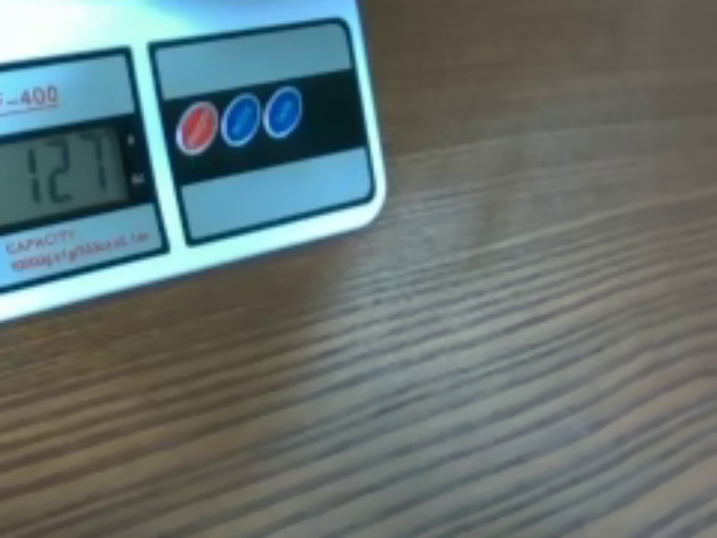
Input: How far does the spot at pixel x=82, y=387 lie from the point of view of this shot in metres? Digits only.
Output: 0.254
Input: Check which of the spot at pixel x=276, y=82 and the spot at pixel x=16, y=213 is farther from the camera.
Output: spot at pixel x=276, y=82
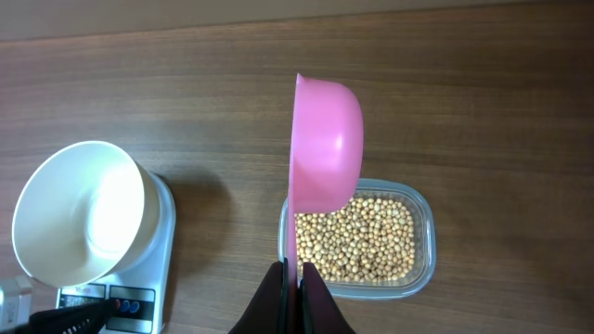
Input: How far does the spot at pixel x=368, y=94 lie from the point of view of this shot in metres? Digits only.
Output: 0.435
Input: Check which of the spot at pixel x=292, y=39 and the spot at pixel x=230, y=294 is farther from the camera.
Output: spot at pixel x=292, y=39
